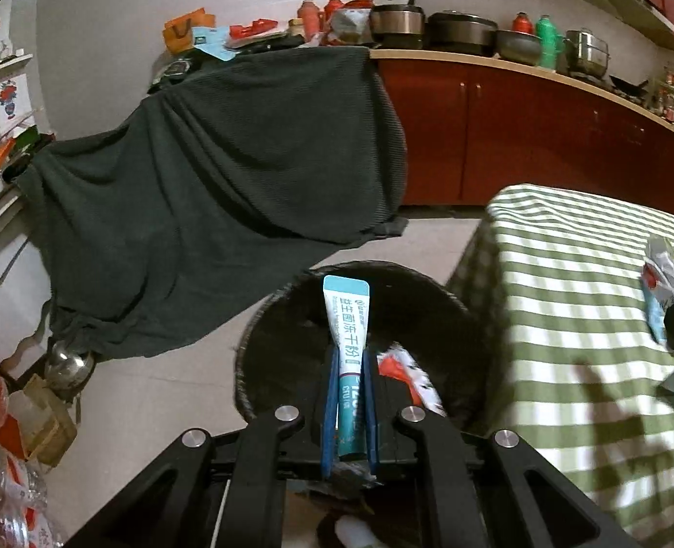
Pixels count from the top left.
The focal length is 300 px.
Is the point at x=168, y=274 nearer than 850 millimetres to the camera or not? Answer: No.
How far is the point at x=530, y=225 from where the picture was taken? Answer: Estimated at 27.3 centimetres.
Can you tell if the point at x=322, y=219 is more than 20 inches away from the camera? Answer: Yes.
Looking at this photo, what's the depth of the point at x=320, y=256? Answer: 122.9 centimetres or so.
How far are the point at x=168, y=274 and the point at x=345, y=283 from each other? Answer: My estimate is 122.5 centimetres.
